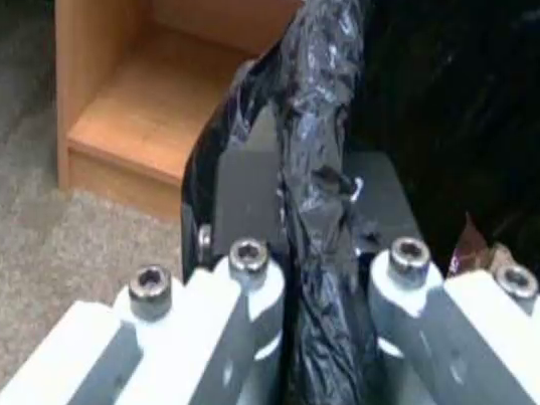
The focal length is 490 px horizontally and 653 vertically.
What's the distance from my viewpoint to the spot at [166, 225]? No need to be exact. Write numbers in words.
sixty-four centimetres
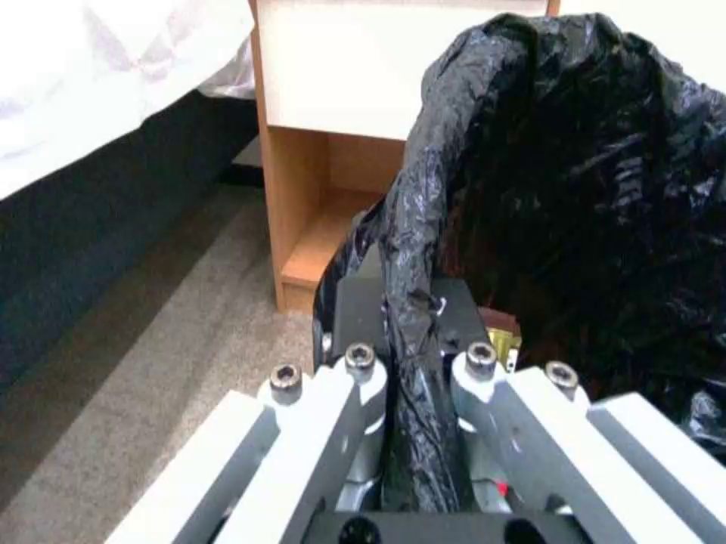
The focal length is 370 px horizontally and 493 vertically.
What's the distance from my viewpoint to the spot at [379, 351]? No need to be exact. Write numbers in words.
ten centimetres
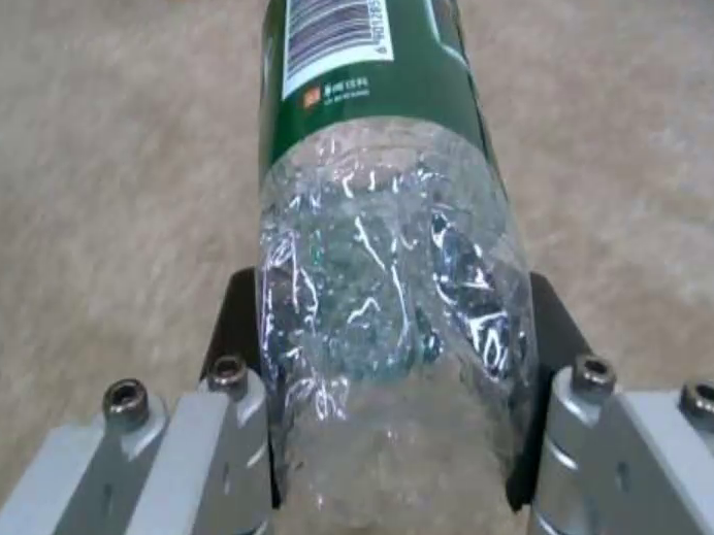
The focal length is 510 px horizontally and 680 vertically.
What's the distance from my viewpoint to the spot at [70, 126]? No need to be exact. Write numbers in words.
thirty-two centimetres
